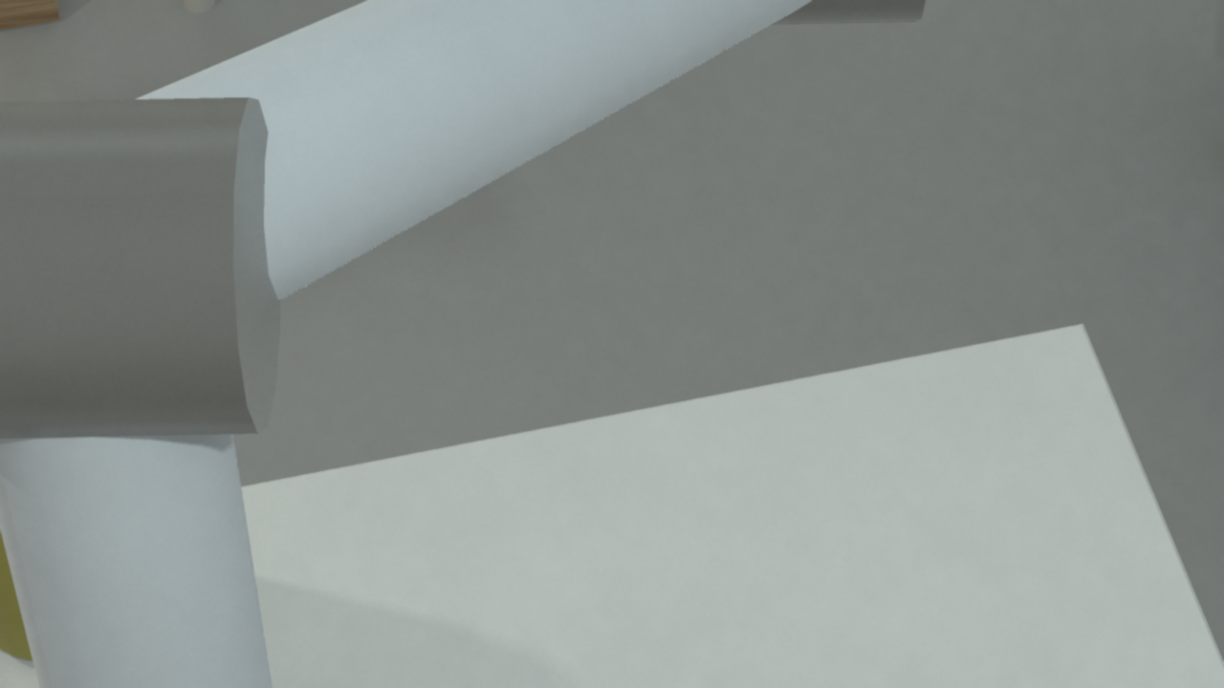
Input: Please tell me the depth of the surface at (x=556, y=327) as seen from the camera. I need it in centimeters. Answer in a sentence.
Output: The camera sees the surface at (x=556, y=327) at a depth of 214.5 centimeters.
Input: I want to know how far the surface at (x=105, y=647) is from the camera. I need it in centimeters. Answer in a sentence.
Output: In this image, the depth of the surface at (x=105, y=647) is roughly 54.2 centimeters.
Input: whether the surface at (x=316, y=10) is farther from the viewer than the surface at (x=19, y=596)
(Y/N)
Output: Y.
